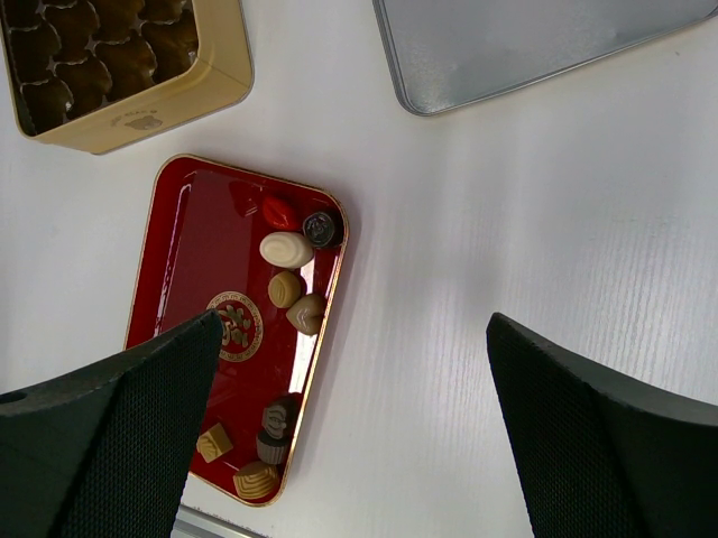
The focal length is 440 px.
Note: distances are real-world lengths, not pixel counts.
The point at column 62, row 26 and the point at column 196, row 111 sit about 4.5 in from each other.
Taking depth into account, the point at column 177, row 173 and the point at column 314, row 94 are 4.9 in apart.
distance from the point at column 360, row 339 to the point at column 536, row 296 is roughly 4.7 in
In camera coordinates, the point at column 536, row 296 has a depth of 10.5 in.
The camera sees the point at column 177, row 173 at a depth of 13.4 in.
From the viewpoint of this photo, the point at column 410, row 448 is 11.8 in away.
